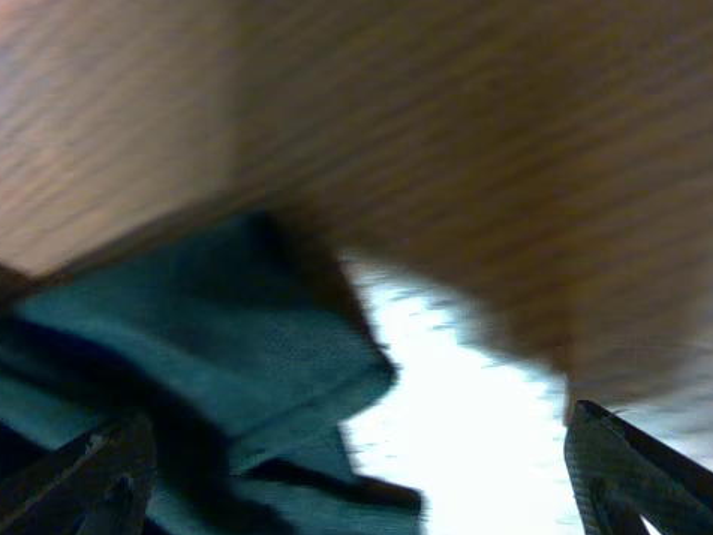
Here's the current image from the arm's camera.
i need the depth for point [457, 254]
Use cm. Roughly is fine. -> 10 cm
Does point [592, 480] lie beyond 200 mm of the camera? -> nope
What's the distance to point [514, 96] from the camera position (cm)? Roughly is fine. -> 8 cm
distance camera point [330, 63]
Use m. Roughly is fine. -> 0.09 m
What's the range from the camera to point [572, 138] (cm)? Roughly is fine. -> 8 cm
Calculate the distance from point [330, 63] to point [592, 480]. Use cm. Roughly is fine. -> 9 cm
